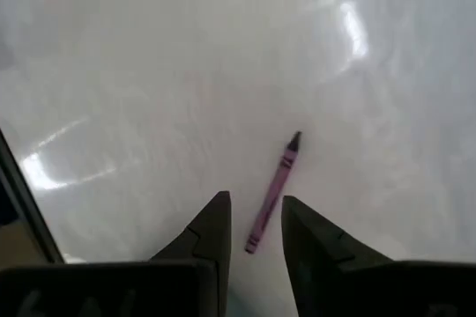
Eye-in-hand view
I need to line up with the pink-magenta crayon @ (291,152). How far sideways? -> 0.028 meters to the right, more or less.
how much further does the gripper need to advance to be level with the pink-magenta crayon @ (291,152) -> 0.080 meters more.
